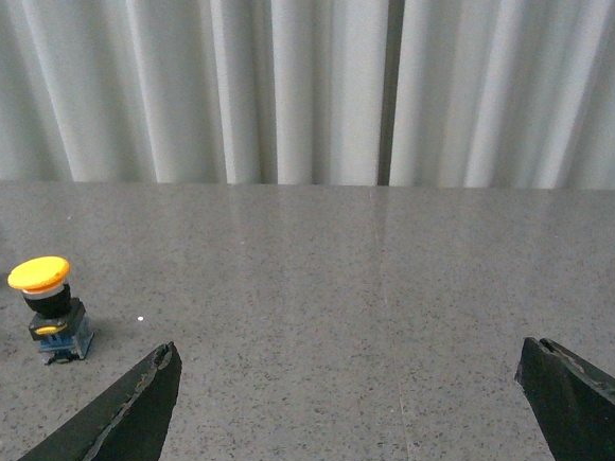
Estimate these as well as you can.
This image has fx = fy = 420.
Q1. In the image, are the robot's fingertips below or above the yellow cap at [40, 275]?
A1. Below.

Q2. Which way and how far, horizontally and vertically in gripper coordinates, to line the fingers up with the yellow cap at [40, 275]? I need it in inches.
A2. Left 7.6 in and down 3.4 in.

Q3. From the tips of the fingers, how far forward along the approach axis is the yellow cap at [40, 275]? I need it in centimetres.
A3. Around 17.3 cm.

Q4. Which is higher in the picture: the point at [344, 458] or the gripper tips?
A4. The gripper tips.

